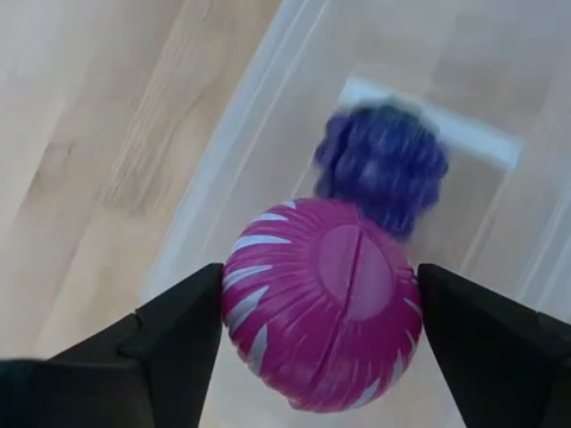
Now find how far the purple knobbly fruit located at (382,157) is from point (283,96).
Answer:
7.9 cm
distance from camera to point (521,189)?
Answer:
15.8 cm
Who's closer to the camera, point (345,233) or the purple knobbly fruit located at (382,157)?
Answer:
Point (345,233)
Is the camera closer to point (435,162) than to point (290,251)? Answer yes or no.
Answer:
No
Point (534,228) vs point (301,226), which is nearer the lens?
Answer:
Point (301,226)
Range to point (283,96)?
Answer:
19.1 cm
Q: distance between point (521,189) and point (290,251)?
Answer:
12.0 cm
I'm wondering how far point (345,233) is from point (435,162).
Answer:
6.0 cm
